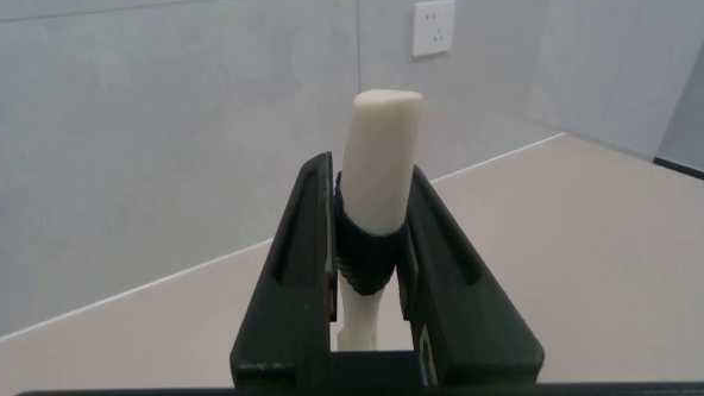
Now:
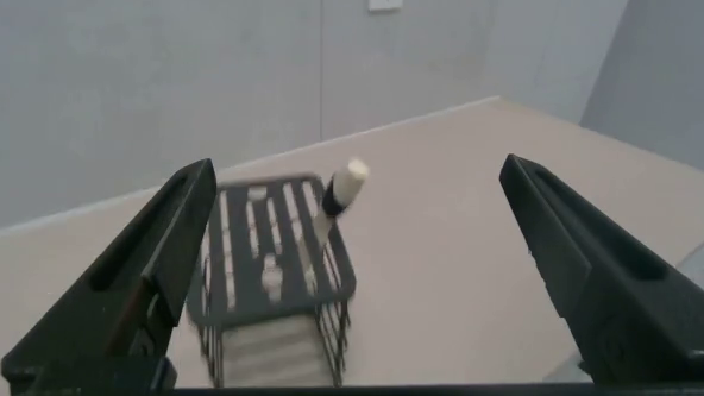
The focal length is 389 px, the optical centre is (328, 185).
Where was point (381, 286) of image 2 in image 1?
out of view
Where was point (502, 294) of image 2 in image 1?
out of view
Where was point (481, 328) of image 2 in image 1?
out of view
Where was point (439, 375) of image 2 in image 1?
out of view
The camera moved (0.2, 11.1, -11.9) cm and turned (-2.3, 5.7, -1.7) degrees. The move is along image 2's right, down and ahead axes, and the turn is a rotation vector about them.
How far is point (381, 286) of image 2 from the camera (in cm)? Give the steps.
In image 1: out of view, so can't triangulate
Estimated depth ≈ 54.6 cm
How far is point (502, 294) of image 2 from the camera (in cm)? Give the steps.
In image 1: out of view, so can't triangulate
Estimated depth ≈ 54.6 cm
